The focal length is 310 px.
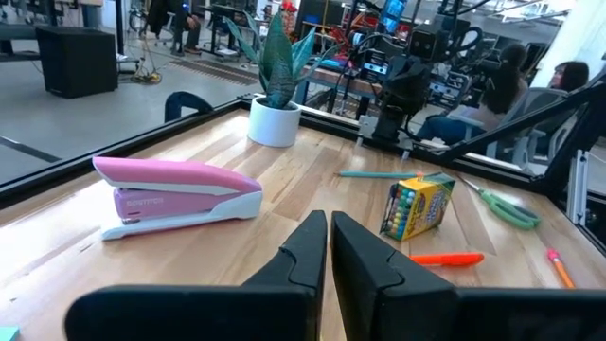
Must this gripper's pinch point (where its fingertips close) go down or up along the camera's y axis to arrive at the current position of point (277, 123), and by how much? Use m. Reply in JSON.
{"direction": "up", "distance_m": 0.115}

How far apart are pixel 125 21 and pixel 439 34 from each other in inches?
220.13

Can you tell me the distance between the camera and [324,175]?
542 mm

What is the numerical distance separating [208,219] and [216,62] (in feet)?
19.642

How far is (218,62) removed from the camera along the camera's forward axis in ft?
18.810

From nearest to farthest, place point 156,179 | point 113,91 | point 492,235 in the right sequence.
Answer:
point 156,179
point 492,235
point 113,91

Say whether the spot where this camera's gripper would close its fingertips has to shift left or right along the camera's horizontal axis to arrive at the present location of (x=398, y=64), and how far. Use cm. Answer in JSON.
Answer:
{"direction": "right", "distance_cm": 17.0}

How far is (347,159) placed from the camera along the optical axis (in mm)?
634

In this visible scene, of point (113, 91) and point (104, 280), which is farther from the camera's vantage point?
point (113, 91)

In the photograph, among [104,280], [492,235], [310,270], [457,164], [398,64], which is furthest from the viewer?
[457,164]

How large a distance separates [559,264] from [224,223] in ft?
1.512

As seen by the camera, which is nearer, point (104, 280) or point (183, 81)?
point (104, 280)

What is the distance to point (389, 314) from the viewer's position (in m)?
0.055

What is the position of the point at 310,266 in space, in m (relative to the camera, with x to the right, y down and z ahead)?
(0.001, 0.020, 0.066)

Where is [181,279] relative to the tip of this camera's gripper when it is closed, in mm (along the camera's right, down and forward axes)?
(-125, 80, 173)

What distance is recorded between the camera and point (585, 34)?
2949mm

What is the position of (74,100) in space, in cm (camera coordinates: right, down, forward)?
(-237.6, -74.6, 312.6)

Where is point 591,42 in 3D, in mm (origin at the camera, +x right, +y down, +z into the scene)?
(2732, -1251, 2903)

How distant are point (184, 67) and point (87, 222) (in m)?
5.600

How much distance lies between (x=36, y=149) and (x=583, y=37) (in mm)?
4857

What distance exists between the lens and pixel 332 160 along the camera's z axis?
613mm

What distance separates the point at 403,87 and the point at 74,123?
3026 mm

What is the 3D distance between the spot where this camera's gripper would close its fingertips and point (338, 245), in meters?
0.021

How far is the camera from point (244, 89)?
15.690 ft

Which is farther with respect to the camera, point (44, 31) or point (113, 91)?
point (113, 91)

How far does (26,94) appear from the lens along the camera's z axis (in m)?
3.001

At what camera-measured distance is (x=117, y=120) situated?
291.9cm
